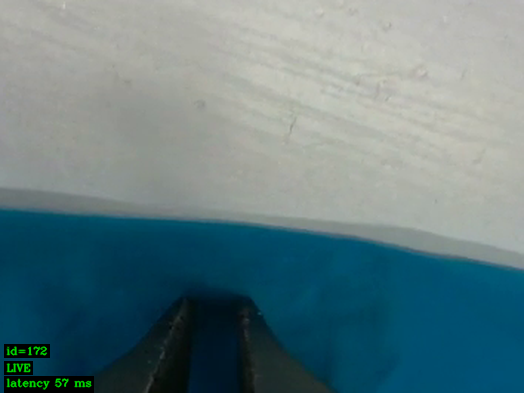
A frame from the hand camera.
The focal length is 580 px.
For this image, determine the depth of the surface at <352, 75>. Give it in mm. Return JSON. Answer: {"value_mm": 147}
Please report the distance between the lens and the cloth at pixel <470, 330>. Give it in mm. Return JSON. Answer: {"value_mm": 158}
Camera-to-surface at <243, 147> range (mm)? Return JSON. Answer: {"value_mm": 146}
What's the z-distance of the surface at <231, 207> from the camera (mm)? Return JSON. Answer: {"value_mm": 148}
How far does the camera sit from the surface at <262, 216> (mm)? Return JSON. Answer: {"value_mm": 149}
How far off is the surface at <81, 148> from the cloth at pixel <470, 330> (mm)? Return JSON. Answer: {"value_mm": 113}
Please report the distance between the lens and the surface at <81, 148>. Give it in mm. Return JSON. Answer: {"value_mm": 140}
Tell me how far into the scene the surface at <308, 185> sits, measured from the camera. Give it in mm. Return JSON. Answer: {"value_mm": 150}
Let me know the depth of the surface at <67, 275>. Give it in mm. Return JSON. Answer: {"value_mm": 142}
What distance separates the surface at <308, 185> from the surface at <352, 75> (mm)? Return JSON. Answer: {"value_mm": 29}
